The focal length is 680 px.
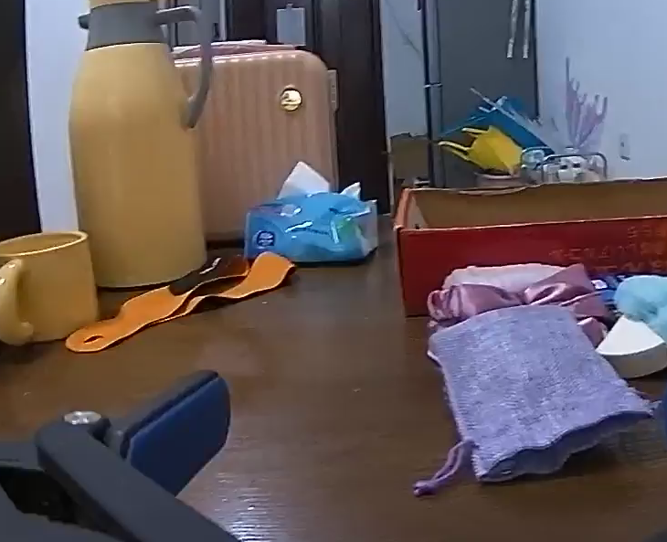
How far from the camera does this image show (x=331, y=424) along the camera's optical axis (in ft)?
1.230

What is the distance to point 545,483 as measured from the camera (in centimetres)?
29.1

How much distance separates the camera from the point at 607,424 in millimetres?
290

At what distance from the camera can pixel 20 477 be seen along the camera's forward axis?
89mm

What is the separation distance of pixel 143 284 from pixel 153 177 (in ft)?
0.359

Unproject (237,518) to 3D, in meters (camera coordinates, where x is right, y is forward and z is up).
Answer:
(-0.046, 0.289, -0.110)

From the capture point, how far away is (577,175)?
2245mm

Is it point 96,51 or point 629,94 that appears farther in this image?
point 629,94

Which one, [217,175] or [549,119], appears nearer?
[217,175]

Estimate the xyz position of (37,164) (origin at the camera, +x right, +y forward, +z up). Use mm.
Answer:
(-1412, 2978, 465)

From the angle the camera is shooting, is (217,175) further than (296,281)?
Yes

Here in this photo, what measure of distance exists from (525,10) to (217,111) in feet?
9.309

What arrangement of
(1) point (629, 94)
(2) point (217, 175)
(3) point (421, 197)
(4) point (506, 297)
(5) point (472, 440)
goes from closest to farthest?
1. (5) point (472, 440)
2. (4) point (506, 297)
3. (3) point (421, 197)
4. (2) point (217, 175)
5. (1) point (629, 94)

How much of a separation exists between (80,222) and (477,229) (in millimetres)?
422

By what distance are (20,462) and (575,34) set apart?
2.845 m

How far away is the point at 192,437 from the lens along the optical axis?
0.126m

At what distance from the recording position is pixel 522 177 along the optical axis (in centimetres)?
266.8

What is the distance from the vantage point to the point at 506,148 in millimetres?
2909

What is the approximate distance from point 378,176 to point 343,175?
273mm

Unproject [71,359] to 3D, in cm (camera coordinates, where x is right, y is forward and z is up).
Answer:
(-20.4, 49.9, -7.0)

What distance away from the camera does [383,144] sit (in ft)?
16.744

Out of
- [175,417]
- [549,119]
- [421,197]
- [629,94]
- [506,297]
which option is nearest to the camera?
[175,417]

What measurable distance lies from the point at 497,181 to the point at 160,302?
100.48 inches
